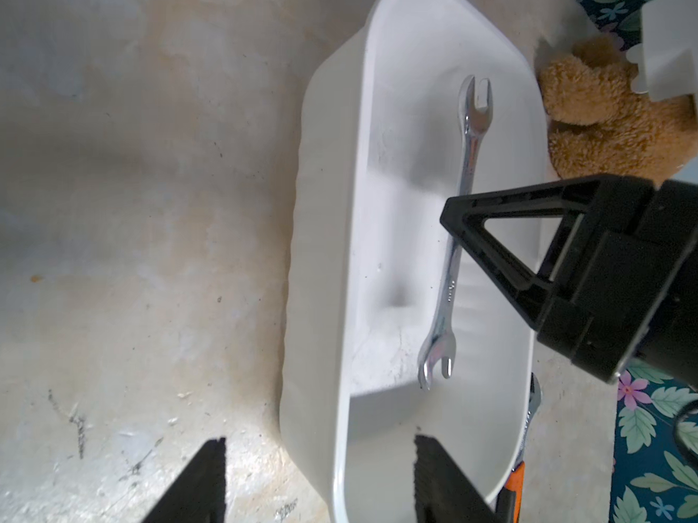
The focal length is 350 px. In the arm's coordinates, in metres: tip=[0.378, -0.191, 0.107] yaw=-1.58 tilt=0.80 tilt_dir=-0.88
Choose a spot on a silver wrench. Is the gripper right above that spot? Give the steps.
Silver wrench: pixel (439, 344)
Spot straight below the gripper: (213, 368)
Offset right in the picture ≈ 0.134 m
Offset up in the picture ≈ -0.003 m
Picture right, in the arm's axes = (cos(yaw), sin(yaw)) = (cos(-1.58), sin(-1.58)) = (-0.009, -1.000)
Picture up, in the arm's axes = (-sin(yaw), cos(yaw)) = (1.000, -0.009)
Move = offset right * picture right + offset up * picture up = 0.134 * (-0.009, -1.000) + (-0.003) * (1.000, -0.009) = (-0.004, -0.134) m
Target = tip + move = (0.378, -0.191) + (-0.004, -0.134) = (0.374, -0.325) m
Distance to move = sqrt((-0.004)^2 + (-0.134)^2) = 0.134 m
Lined up (within 0.02 m)? 0.134 >= 0.02, so no
